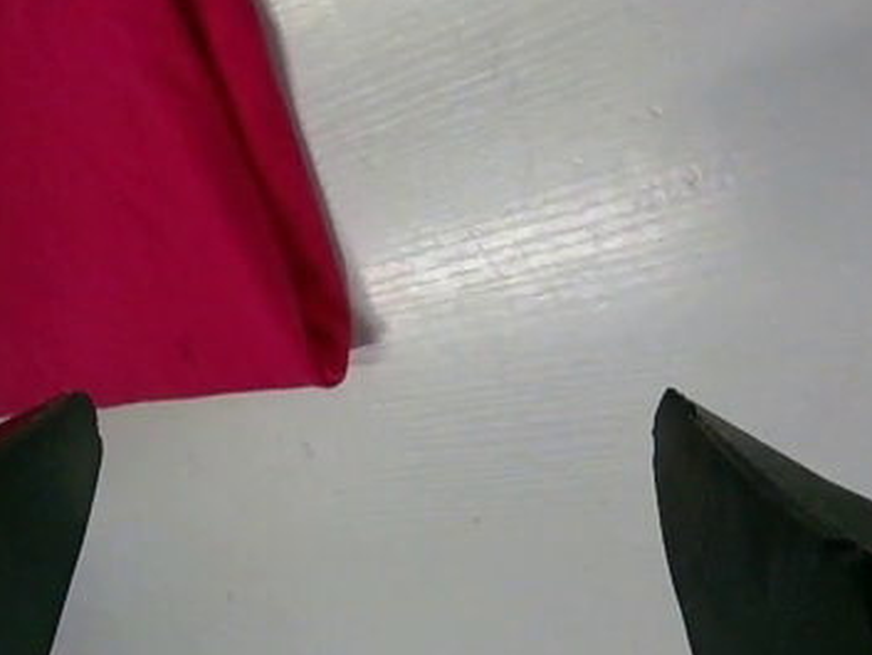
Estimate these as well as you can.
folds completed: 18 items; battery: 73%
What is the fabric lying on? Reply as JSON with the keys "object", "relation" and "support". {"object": "fabric", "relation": "on", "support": "pale flat surface"}
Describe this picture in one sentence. A piece of folded red cloth lies on a pale, glossy surface, with two dark gripper fingers showing at the bottom corners.
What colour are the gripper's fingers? The gripper's fingers are a dark, nearly black colour.
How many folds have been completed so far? So far, 18 items have been folded.
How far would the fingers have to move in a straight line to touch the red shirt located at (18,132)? I estimate 24.7 cm.
